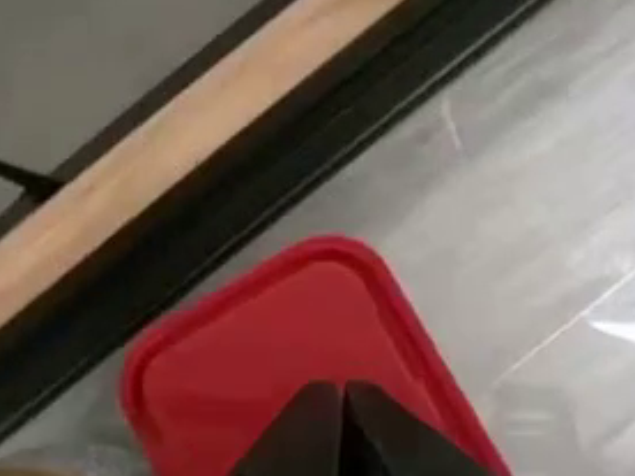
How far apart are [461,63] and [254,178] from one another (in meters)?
0.06

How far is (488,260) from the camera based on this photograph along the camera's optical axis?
0.19 metres

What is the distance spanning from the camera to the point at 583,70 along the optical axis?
0.20 metres

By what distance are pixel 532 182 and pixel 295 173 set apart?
0.06 metres

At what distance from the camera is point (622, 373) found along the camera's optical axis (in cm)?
18.7

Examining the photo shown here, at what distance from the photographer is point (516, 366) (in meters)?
0.19

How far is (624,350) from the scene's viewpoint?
0.615 ft

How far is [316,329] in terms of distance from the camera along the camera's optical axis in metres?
0.11

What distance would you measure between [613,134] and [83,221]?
136mm

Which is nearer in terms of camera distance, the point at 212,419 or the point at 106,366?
the point at 212,419

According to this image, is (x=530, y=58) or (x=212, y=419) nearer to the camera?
(x=212, y=419)

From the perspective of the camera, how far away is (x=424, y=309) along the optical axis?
192 millimetres

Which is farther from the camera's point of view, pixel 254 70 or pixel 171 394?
pixel 254 70

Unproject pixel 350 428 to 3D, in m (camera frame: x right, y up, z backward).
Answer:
(0.004, -0.023, -0.089)

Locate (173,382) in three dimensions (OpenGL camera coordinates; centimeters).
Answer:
(-2.3, -2.3, -11.4)

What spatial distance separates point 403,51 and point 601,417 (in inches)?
4.10

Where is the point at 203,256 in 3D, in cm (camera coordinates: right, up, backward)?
(-2.9, -0.5, -19.1)

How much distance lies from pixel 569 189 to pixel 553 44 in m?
0.04

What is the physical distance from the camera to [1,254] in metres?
0.19

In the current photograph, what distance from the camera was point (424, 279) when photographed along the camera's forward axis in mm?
193
